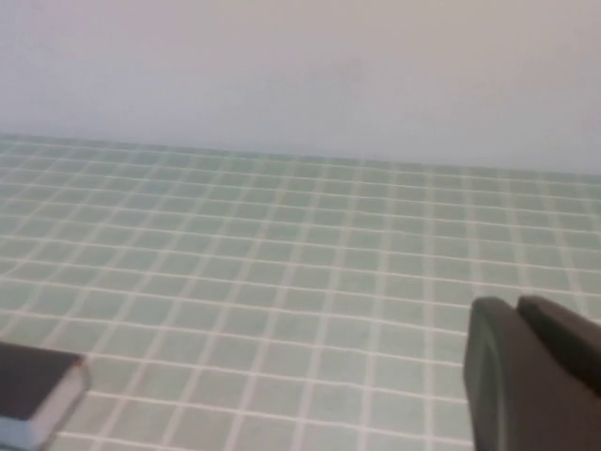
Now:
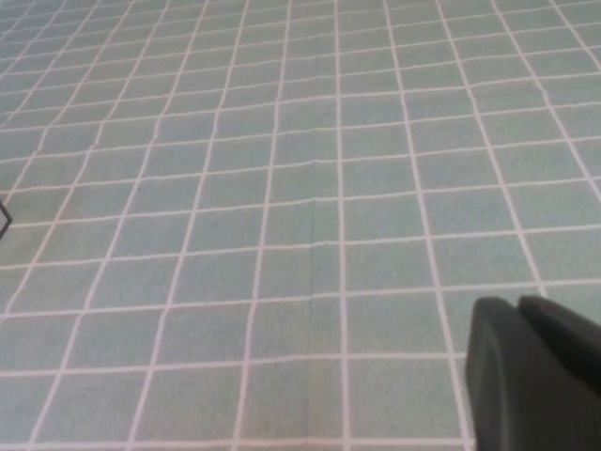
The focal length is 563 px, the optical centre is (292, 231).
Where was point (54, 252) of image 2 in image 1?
[122, 429]
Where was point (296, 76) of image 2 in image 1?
[341, 287]
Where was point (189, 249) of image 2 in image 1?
out of view
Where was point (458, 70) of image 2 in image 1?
hidden
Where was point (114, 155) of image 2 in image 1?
[180, 336]
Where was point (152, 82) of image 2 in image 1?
[220, 263]
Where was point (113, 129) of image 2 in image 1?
[182, 307]
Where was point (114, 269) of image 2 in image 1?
out of view
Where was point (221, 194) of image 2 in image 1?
[265, 399]
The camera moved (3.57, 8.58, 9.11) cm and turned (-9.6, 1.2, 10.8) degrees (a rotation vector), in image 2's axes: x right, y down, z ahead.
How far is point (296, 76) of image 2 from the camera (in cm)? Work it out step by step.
In image 1: (341, 287)
Lens distortion: small
Without the rotation = (341, 287) rotated by (9.6, -1.2, -10.8) degrees = (330, 184)
Parallax in y = 184 - 76 = 108 px
Pixels from centre = 184 - 231 = -47 px
Depth = (focal length * move down - pixels from centre * move ahead) / parallax = (563 * 8.58 - (-47) * 9.11) / 108 = (4830.54 - (-428.17)) / 108 = 5258.71 / 108 = 48.7 cm
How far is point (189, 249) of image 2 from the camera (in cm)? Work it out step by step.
In image 1: out of view, so can't triangulate
Depth by eye ≈ 34.5 cm
